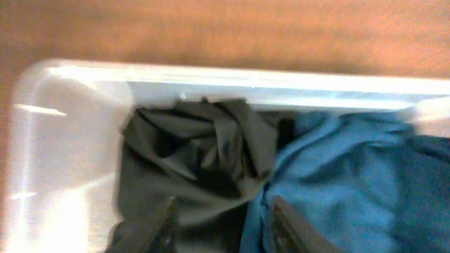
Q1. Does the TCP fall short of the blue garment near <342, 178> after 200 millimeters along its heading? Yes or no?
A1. No

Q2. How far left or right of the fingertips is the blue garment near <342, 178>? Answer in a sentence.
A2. To line the gripper up with the blue garment near <342, 178>, it needs to move 110 millimeters to the right.

